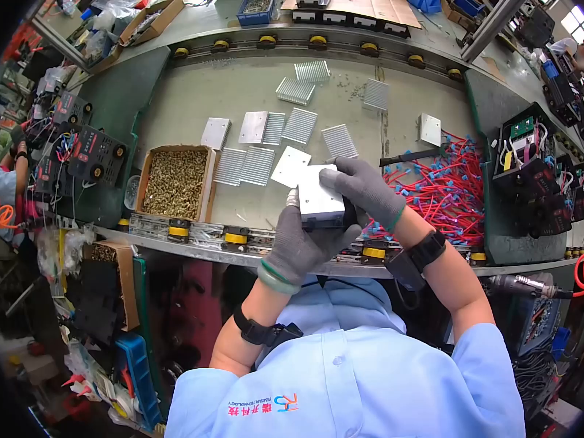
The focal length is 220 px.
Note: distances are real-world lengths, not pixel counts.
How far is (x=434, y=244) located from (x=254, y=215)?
376 mm

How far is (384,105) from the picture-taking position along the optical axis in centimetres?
48.5

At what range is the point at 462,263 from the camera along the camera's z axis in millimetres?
246

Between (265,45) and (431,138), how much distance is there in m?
0.522

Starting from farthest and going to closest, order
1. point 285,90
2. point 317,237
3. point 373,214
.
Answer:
point 285,90 > point 317,237 > point 373,214

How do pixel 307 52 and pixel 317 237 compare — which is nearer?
pixel 317 237

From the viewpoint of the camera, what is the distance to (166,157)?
51.4cm

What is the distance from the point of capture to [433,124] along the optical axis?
46.4 centimetres

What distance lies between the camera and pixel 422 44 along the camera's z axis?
0.419m

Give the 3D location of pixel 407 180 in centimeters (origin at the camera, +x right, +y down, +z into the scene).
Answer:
(27.8, -9.3, 48.5)

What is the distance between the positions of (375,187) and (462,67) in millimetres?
623

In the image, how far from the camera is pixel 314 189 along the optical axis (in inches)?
12.85

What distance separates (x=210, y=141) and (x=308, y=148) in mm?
245

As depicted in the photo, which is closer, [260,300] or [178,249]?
[260,300]

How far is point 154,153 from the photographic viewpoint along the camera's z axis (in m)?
0.510

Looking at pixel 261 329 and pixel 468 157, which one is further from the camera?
pixel 468 157

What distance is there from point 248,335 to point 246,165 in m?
0.359

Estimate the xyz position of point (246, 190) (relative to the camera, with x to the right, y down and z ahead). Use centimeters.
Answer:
(-10.5, -6.6, 50.9)

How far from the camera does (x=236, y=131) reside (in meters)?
0.525

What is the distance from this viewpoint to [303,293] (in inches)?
18.80

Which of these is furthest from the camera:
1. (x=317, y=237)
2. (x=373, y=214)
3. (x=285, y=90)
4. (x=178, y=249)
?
(x=285, y=90)

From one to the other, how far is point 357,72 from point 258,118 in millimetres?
313

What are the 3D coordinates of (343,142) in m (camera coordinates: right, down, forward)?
(0.119, -0.176, 0.487)
